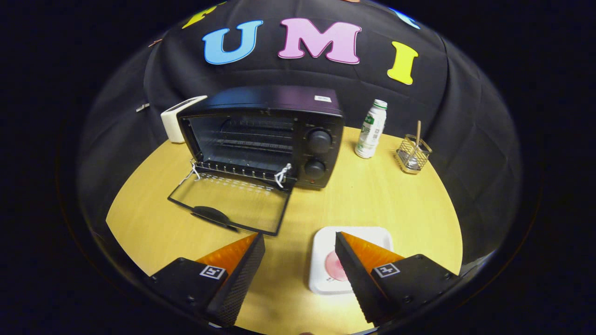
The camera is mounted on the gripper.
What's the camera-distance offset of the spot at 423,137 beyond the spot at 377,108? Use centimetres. Looks like 40.3 cm.
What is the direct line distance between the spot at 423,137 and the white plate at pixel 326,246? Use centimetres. About 100.3 cm apart.
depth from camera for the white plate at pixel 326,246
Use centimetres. Close to 23.1 cm.
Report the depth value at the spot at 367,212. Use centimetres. Around 29.0 cm.
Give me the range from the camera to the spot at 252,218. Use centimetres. It's roughly 26.9 cm from the lens.
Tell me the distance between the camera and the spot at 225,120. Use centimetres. Looks like 36.9 cm.
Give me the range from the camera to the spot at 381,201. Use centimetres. Depth: 31.3 cm.
